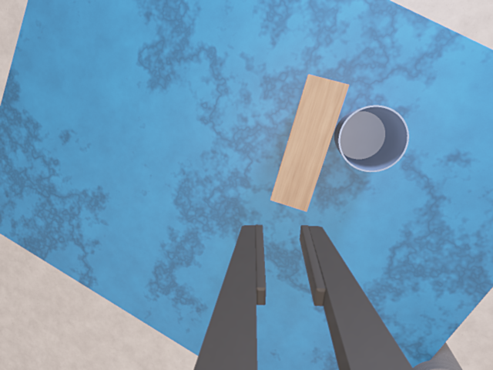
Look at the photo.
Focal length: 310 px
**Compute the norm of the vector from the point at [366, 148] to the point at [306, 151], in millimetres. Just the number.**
124

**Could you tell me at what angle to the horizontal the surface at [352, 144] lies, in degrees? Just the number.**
0

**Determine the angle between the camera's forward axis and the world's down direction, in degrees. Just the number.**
16

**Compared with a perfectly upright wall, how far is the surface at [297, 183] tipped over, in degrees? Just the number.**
90

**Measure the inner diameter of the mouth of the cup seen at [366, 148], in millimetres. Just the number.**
69

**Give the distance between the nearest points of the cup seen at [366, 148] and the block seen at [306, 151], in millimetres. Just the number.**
6

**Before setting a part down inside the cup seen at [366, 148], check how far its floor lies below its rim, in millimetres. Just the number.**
97

